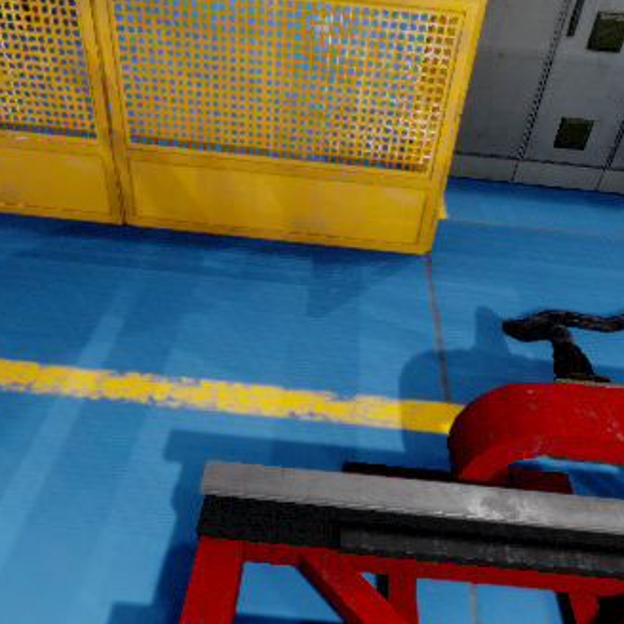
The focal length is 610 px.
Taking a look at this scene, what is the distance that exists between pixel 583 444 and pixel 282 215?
248cm

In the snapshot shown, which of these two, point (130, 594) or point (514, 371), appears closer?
point (130, 594)

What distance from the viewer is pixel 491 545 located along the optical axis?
199cm

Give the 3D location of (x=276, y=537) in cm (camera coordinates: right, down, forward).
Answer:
(-12, 76, 201)

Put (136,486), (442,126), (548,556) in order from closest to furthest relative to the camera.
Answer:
1. (548,556)
2. (136,486)
3. (442,126)

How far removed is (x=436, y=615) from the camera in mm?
2091

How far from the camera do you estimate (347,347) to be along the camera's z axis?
10.6 ft

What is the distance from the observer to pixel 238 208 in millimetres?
3966

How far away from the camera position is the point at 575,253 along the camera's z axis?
4.19 meters

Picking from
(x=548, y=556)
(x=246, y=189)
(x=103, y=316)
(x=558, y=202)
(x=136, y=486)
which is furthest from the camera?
(x=558, y=202)

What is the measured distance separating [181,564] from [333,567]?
0.57m

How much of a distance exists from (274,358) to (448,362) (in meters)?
0.91

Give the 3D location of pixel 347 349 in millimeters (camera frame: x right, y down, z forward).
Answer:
(189, 205, 3219)

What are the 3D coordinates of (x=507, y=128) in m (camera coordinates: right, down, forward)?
(1.51, -1.41, 4.76)

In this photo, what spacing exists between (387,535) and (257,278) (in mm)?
2018

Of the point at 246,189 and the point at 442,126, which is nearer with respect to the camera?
the point at 442,126

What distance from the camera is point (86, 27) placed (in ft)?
11.0

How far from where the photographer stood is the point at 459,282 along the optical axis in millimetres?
3805

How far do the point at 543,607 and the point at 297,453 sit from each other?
1.12 metres

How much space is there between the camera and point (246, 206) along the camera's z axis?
13.0 feet

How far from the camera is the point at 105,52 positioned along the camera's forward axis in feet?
11.3

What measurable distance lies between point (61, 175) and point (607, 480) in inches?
139
